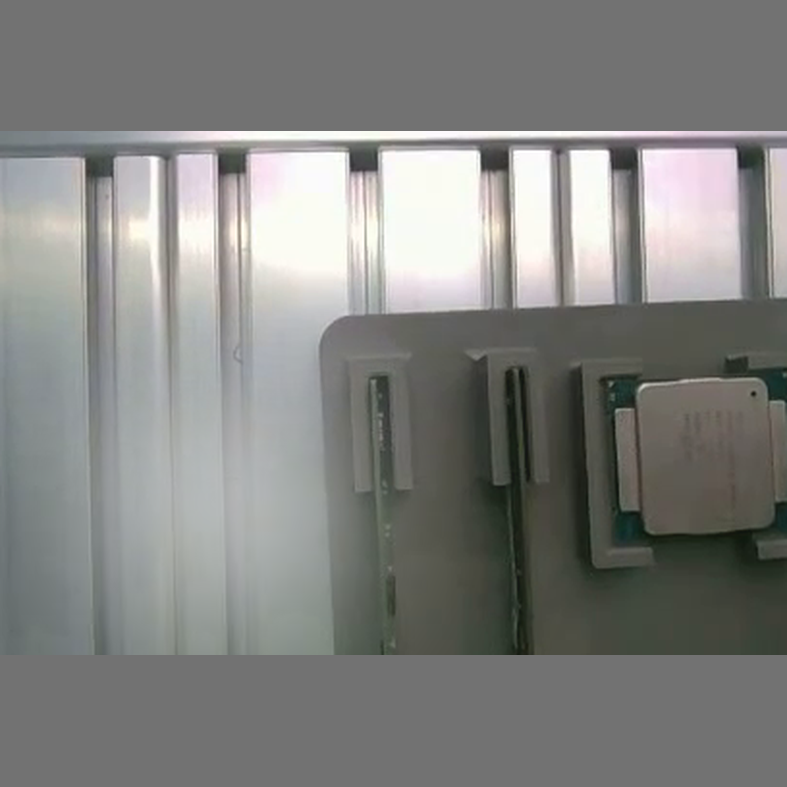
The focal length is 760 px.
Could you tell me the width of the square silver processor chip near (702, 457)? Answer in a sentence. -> That'd be about 3.8 centimetres.
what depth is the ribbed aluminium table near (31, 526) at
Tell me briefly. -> Approximately 22.4 centimetres.
